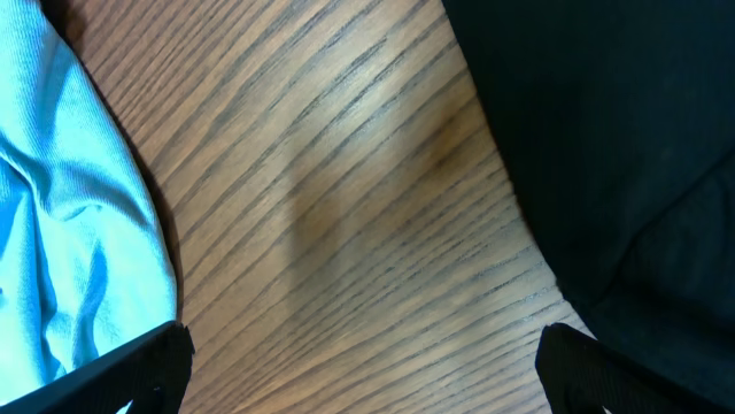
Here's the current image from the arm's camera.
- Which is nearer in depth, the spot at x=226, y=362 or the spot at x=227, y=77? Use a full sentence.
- Between the spot at x=226, y=362 and the spot at x=227, y=77, the lens is nearest to the spot at x=227, y=77.
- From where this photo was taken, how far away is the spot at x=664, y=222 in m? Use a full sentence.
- The spot at x=664, y=222 appears at a camera distance of 0.137 meters.
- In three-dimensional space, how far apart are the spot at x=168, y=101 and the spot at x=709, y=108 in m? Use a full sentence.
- Measured point to point, the spot at x=168, y=101 and the spot at x=709, y=108 are 0.201 meters apart.
